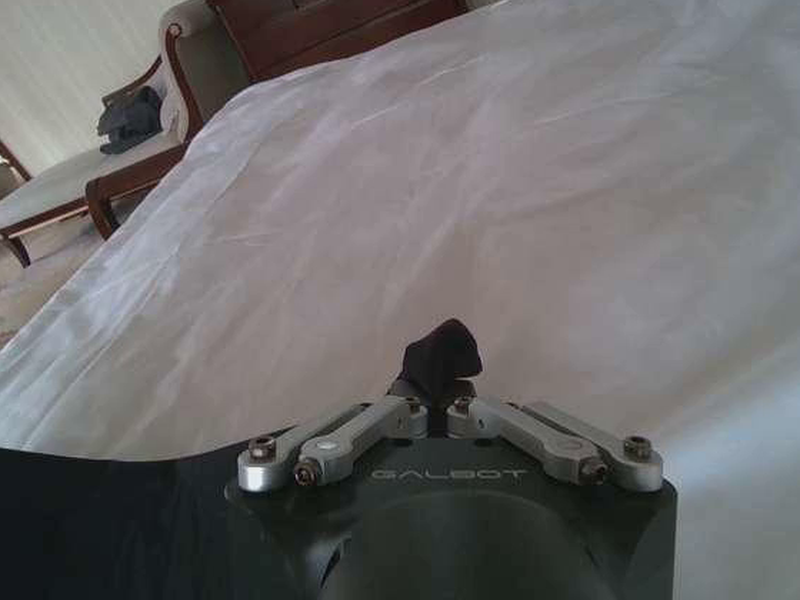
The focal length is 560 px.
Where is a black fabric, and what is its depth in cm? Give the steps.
Position in the image: (130, 120)
Endpoints: (100, 134), (160, 104)
Size in the image = sqrt((160 - 100)^2 + (134 - 104)^2) = 67 px
Physical size ≈ 39.0 cm
Depth = focal length * physical size / size in the image = 560 * 39.0 / 67 = 326.0 cm
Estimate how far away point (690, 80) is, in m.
0.536
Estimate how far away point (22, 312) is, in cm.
278.8
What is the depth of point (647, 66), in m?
0.593
